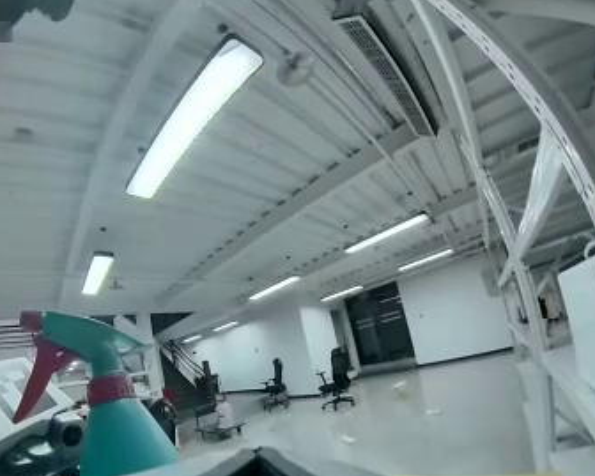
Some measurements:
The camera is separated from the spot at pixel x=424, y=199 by 387 centimeters.
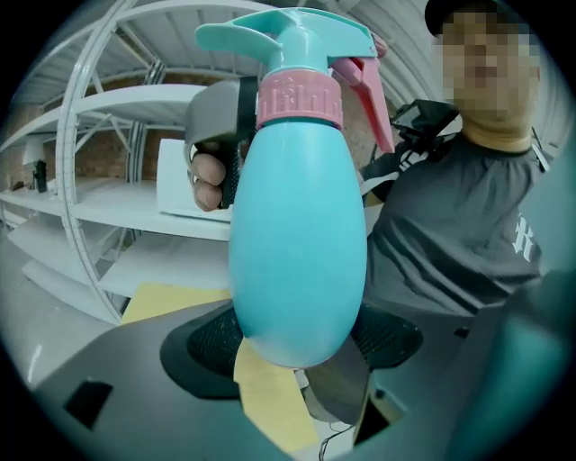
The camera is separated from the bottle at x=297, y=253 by 5 centimeters.
